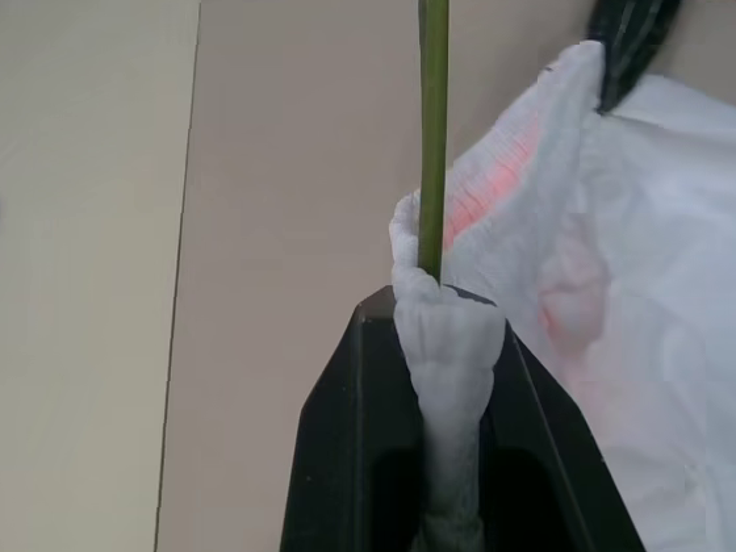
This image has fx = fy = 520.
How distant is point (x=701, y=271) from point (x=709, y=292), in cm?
0.9 centimeters.
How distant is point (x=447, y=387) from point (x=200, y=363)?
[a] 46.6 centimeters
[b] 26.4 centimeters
[b] 26.4 centimeters
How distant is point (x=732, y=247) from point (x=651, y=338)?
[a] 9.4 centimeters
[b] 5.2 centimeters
[b] 5.2 centimeters
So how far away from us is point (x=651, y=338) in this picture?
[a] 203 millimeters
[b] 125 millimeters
[a] 203 millimeters
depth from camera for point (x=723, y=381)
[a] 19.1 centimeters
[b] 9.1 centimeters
[a] 19.1 centimeters
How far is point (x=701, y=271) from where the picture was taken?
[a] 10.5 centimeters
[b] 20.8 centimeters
[b] 20.8 centimeters
